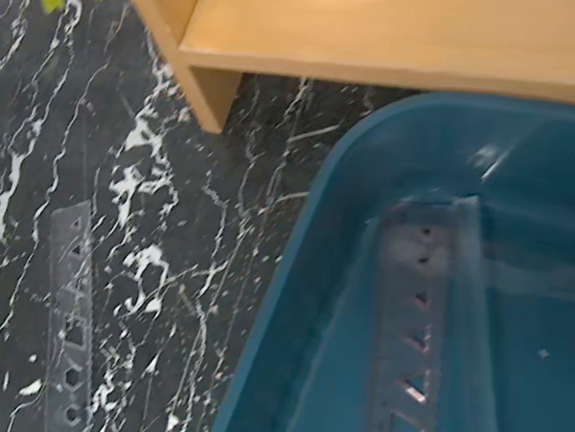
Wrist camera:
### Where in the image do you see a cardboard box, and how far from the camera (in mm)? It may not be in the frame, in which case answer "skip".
skip

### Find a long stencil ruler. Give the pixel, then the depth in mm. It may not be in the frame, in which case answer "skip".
[407, 412], 276mm

